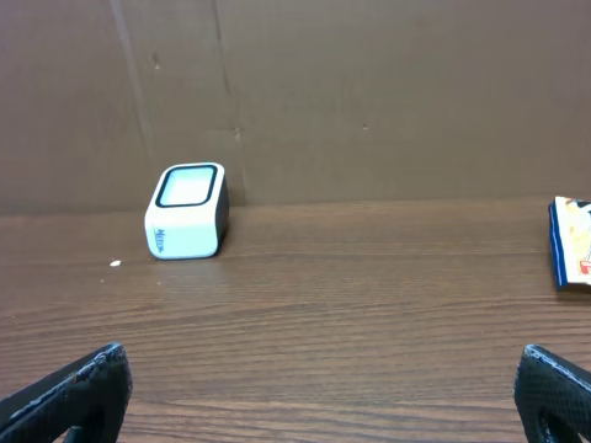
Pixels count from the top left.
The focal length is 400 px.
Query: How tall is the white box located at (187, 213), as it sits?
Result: approx. 3.4 inches
